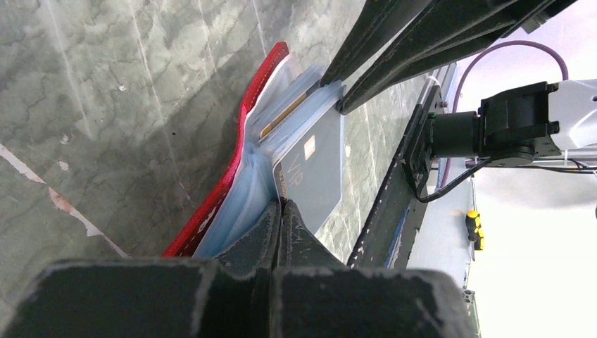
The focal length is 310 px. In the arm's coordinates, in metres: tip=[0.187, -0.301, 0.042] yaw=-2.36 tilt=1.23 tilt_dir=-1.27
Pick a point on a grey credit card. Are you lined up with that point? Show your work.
Grey credit card: at (313, 175)
Spot straight below the gripper: (241, 205)
Gap right in the picture ≈ 0.018 m
Gap up in the picture ≈ 0.016 m
Picture right, in the arm's axes = (cos(yaw), sin(yaw)) = (cos(-2.36), sin(-2.36)) = (-0.710, -0.704)
Picture up, in the arm's axes = (-sin(yaw), cos(yaw)) = (0.704, -0.710)
Move = gap right · picture right + gap up · picture up = 0.018 · (-0.710, -0.704) + 0.016 · (0.704, -0.710) = (-0.002, -0.024) m
New position = tip + move = (0.187, -0.301) + (-0.002, -0.024) = (0.185, -0.325) m
Length of the move = √((-0.002)² + (-0.024)²) = 0.024 m
Lined up (within 0.02 m)? 0.024 ≥ 0.02, so no
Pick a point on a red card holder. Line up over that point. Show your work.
Red card holder: at (224, 189)
Spot straight below the gripper: (241, 205)
Gap right in the picture ≈ -0.034 m
Gap up in the picture ≈ 0.007 m
Picture right, in the arm's axes = (cos(yaw), sin(yaw)) = (cos(-2.36), sin(-2.36)) = (-0.710, -0.704)
Picture up, in the arm's axes = (-sin(yaw), cos(yaw)) = (0.704, -0.710)
Move = gap right · picture right + gap up · picture up = -0.034 · (-0.710, -0.704) + 0.007 · (0.704, -0.710) = (0.029, 0.019) m
New position = tip + move = (0.187, -0.301) + (0.029, 0.019) = (0.216, -0.282) m
Length of the move = √(0.029² + 0.019²) = 0.035 m
Lined up before moving (within 0.02 m)? 0.035 ≥ 0.02, so no
